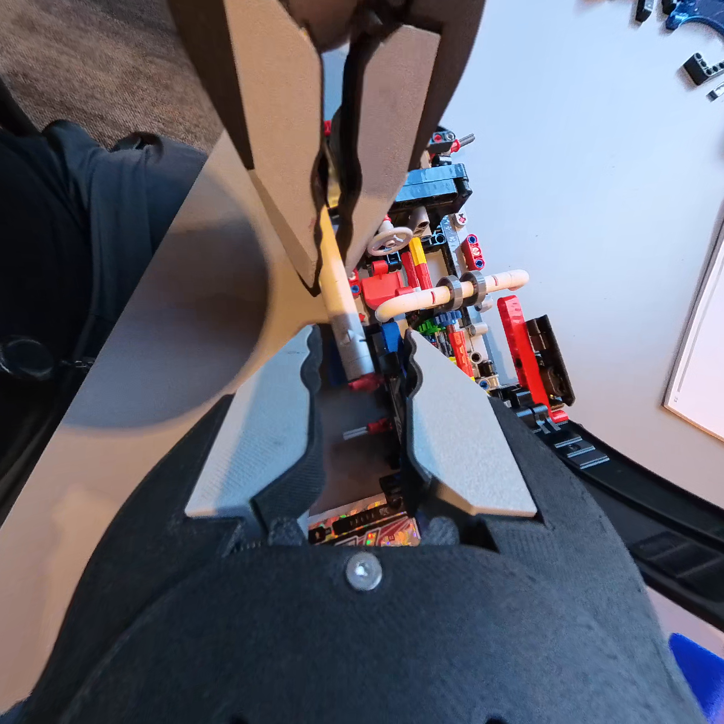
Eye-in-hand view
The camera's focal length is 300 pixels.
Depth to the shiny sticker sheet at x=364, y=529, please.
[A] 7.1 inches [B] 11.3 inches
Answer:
[A] 7.1 inches
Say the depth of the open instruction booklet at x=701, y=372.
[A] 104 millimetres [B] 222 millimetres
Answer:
[B] 222 millimetres
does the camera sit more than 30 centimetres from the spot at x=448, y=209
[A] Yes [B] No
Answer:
[B] No
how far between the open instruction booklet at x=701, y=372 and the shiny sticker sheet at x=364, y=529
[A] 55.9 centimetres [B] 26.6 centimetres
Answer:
[B] 26.6 centimetres
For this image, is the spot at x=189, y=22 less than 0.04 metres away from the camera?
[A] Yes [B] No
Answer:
[B] No
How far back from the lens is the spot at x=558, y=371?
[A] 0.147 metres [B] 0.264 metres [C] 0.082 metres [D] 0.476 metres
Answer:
[A] 0.147 metres
